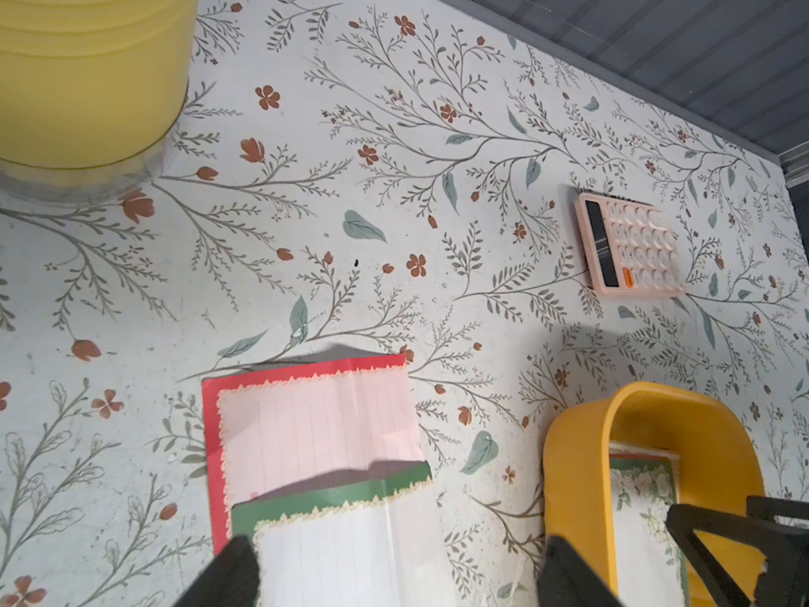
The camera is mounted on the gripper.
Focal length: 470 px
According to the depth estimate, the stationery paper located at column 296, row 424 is twenty-five centimetres from the camera.
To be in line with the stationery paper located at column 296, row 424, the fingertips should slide five centimetres to the left.
